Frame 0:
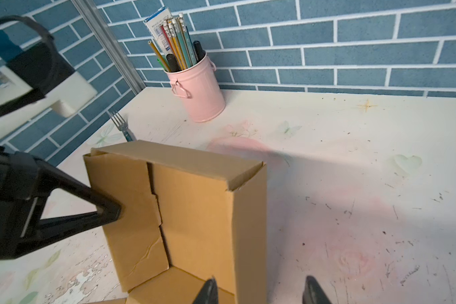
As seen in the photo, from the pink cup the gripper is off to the right.
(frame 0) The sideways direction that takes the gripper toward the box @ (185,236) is left.
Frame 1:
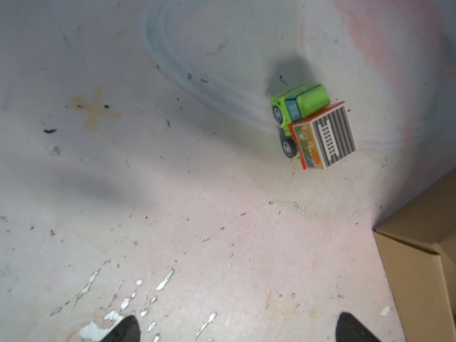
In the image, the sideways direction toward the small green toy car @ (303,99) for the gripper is right.
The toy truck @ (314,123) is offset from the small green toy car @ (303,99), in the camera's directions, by 0.5 centimetres to the right, 1.5 centimetres down and 0.5 centimetres back.
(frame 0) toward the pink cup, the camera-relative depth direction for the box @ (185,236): farther
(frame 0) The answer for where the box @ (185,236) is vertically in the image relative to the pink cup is down.
